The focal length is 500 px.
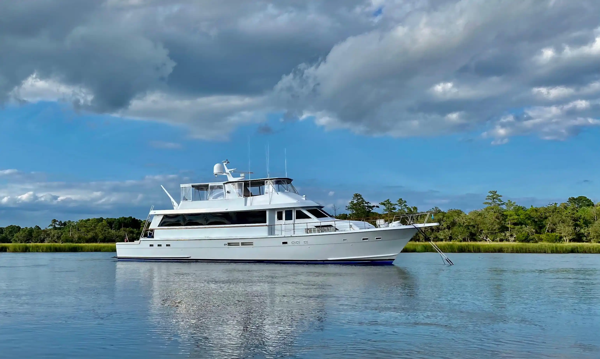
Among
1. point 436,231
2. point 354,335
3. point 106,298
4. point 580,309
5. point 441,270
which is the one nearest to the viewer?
point 354,335

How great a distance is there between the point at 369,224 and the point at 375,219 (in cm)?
404

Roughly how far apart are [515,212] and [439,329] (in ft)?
222

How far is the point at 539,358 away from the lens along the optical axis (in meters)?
9.11

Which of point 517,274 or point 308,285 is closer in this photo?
point 308,285

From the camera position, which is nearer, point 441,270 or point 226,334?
point 226,334

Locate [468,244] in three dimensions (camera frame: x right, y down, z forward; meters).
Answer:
(16.54, 6.34, 49.22)

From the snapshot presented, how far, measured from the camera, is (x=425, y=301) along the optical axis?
1600 centimetres

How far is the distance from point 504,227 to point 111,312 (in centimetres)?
6578

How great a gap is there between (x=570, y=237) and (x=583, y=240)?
2149 mm

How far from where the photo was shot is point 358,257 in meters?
29.2

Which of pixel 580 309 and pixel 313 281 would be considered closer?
pixel 580 309

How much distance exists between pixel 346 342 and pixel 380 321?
8.10 feet

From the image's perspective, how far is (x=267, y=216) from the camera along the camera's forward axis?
101 feet

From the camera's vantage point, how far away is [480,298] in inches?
656

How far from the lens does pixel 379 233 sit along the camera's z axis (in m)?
28.4

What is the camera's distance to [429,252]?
172ft

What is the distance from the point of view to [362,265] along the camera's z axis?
29.3 m

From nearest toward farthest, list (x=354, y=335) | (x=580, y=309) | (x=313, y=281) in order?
(x=354, y=335) → (x=580, y=309) → (x=313, y=281)

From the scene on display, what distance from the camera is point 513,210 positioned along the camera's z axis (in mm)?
76188

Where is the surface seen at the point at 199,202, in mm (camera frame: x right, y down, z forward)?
(-6663, 1551, 33125)

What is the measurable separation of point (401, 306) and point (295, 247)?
15.3 m

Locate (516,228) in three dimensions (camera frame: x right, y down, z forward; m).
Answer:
(29.19, 6.60, 67.56)
